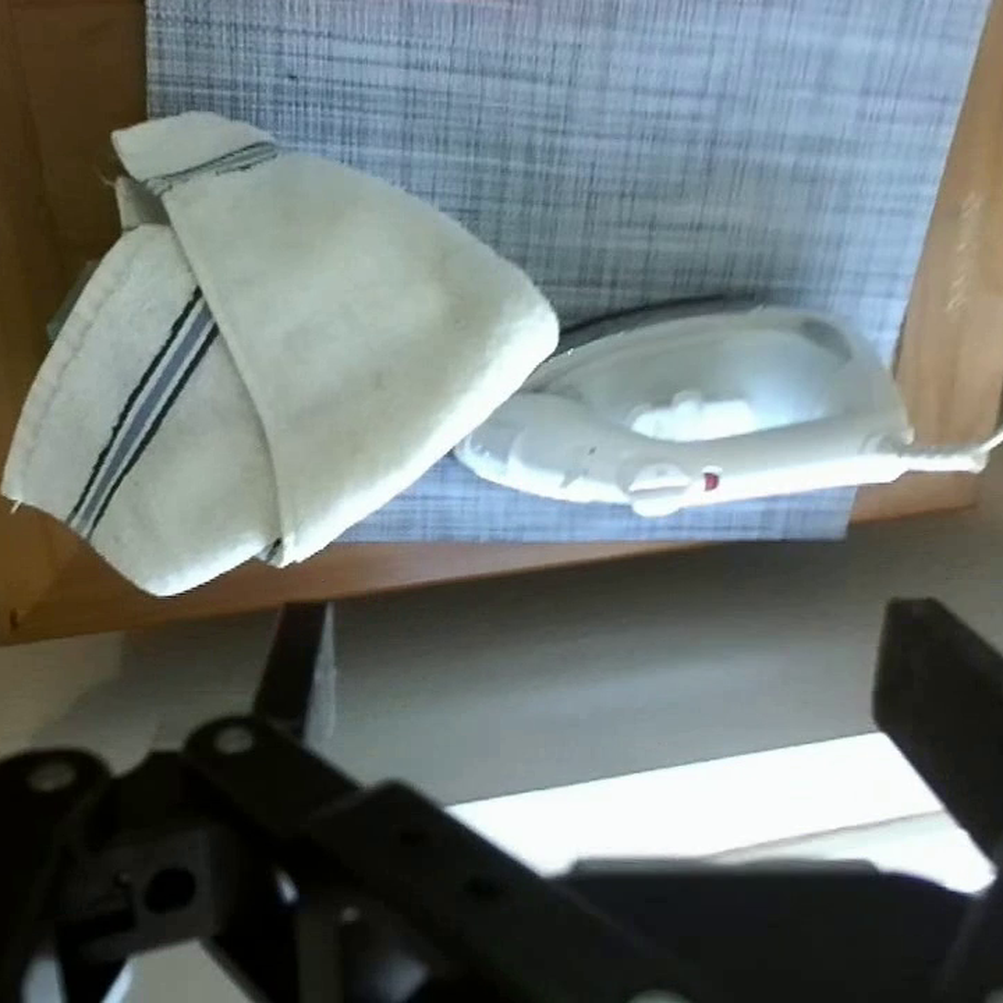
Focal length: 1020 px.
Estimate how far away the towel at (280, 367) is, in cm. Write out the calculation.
Real size ≈ 19.2 cm
Edges: (188, 588), (362, 175)
Size in pixels = √((362 − 188)² + (588 − 175)²) = 448 px
Depth = focal length × real size / size in pixels = 1020 × 19.2 / 448 = 43.7 cm
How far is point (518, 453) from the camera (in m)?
0.549
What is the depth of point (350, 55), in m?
0.508
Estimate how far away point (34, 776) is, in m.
0.105
